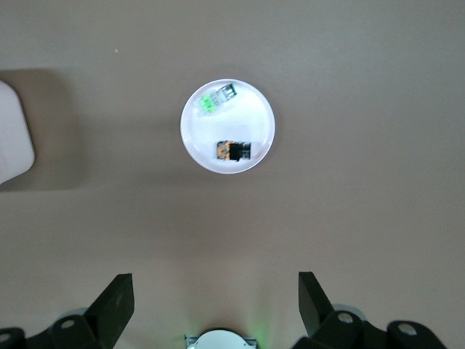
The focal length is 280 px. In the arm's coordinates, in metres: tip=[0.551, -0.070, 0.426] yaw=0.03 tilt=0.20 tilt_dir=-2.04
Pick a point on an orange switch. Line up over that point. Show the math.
Orange switch: at (234, 150)
Going straight down, the gripper lands at: (246, 147)
Offset right in the picture ≈ -0.022 m
Offset up in the picture ≈ -0.007 m
Picture right, in the arm's axes = (cos(yaw), sin(yaw)) = (cos(0.03), sin(0.03)) = (1.000, 0.030)
Picture up, in the arm's axes = (-sin(yaw), cos(yaw)) = (-0.030, 1.000)
Move = offset right * picture right + offset up * picture up = -0.022 * (1.000, 0.030) + (-0.007) * (-0.030, 1.000) = (-0.022, -0.008) m
Goal = tip + move = (0.551, -0.070) + (-0.022, -0.008) = (0.529, -0.078) m
Length of the move = sqrt((-0.022)^2 + (-0.008)^2) = 0.023 m
Lined up before the move (within 0.02 m)? 0.023 >= 0.02, so no
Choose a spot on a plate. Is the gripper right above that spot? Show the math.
Plate: at (255, 116)
Going straight down, the gripper lands at: (246, 147)
Offset right in the picture ≈ 0.018 m
Offset up in the picture ≈ 0.056 m
Picture right, in the arm's axes = (cos(yaw), sin(yaw)) = (cos(0.03), sin(0.03)) = (1.000, 0.030)
Picture up, in the arm's axes = (-sin(yaw), cos(yaw)) = (-0.030, 1.000)
Move = offset right * picture right + offset up * picture up = 0.018 * (1.000, 0.030) + 0.056 * (-0.030, 1.000) = (0.016, 0.057) m
Goal = tip + move = (0.551, -0.070) + (0.016, 0.057) = (0.567, -0.013) m
Length of the move = sqrt(0.016^2 + 0.057^2) = 0.059 m
Lined up (within 0.02 m)? 0.059 >= 0.02, so no
